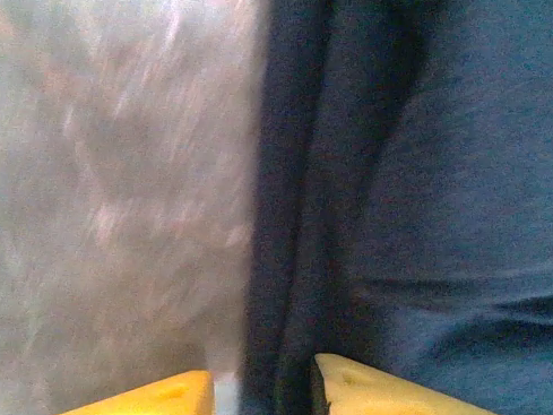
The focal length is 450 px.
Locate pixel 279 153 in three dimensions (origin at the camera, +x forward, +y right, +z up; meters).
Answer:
(0.087, 0.001, 0.010)

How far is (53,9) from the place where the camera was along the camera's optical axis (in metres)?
0.067

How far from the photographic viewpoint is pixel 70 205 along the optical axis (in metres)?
0.076

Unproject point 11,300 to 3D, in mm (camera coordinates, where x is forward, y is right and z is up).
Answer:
(77, -48, -17)

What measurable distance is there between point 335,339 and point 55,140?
7.0cm

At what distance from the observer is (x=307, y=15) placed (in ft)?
0.267

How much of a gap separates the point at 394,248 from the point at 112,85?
0.211ft

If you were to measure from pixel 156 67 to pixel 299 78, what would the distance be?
26 mm

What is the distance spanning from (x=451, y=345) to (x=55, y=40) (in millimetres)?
107

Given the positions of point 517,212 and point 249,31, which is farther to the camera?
point 517,212

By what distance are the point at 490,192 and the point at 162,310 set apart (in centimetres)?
7.3

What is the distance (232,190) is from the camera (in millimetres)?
85

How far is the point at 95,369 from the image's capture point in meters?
0.086

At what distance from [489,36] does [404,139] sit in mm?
25

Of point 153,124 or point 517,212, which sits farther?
point 517,212

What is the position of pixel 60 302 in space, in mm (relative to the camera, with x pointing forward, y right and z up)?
(80, -40, -18)

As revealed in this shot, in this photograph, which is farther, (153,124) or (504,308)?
(504,308)

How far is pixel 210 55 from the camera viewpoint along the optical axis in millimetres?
77

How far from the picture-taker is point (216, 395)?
0.322ft

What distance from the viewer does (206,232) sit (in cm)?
8.6

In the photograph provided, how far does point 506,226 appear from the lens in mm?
99
